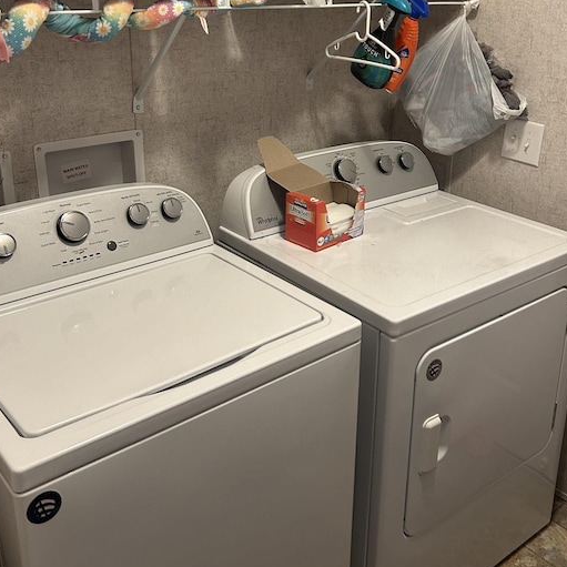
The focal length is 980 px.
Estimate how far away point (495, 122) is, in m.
2.67
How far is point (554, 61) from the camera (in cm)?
257.9
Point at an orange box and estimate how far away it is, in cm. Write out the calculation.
Location: (313, 200)
Opposite edges: (257, 141), (348, 238)
Size in pixels = √((348 - 257)² + (238 - 141)²) = 133 px
True size ≈ 32.8 cm
Depth = focal length · true size / size in pixels = 980 · 32.8 / 133 = 241.7 cm
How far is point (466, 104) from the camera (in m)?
2.66
